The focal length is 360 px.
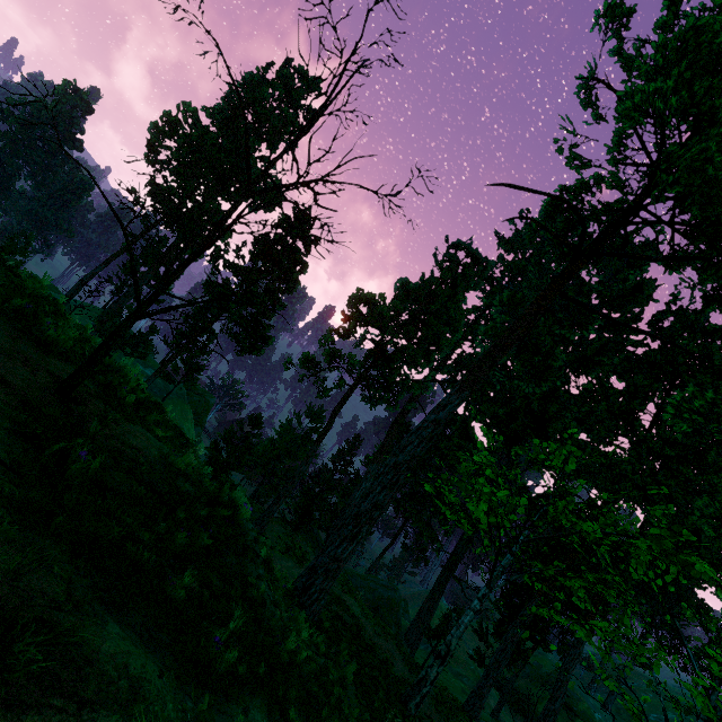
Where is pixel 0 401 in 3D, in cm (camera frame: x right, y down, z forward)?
(-358, 40, 359)

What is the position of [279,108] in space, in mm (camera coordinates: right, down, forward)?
(-11187, -34485, 49375)

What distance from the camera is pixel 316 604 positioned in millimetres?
11492

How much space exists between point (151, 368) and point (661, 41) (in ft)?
184

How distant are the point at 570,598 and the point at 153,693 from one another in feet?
150

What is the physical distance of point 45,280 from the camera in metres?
8.70

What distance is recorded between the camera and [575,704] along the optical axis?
5344 centimetres

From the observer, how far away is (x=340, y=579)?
958 inches

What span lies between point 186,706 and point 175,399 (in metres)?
53.4

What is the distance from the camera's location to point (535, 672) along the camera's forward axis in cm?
6044

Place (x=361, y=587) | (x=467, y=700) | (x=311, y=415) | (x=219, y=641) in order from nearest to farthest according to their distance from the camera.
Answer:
(x=219, y=641) < (x=467, y=700) < (x=361, y=587) < (x=311, y=415)

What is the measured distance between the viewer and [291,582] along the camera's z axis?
466 inches

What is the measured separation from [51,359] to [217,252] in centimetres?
2451

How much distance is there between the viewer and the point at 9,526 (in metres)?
2.44

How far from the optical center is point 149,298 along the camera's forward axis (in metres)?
4.74

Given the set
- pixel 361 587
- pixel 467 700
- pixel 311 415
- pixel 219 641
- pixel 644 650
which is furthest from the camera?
pixel 311 415

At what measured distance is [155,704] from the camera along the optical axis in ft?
6.69

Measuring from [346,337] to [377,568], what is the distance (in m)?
65.3

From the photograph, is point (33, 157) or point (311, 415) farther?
point (33, 157)

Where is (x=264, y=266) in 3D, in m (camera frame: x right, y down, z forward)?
(-7.86, -7.68, 29.42)

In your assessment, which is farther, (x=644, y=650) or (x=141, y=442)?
(x=644, y=650)

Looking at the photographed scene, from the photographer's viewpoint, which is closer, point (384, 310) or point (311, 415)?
point (384, 310)

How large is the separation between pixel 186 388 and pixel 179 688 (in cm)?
5845
